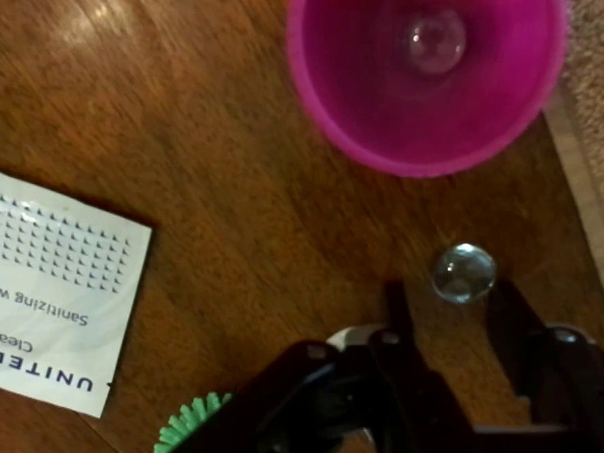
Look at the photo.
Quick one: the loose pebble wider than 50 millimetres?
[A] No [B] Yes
A

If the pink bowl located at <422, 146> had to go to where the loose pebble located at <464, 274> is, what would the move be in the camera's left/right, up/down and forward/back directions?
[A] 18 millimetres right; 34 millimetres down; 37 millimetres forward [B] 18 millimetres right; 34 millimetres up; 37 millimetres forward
A

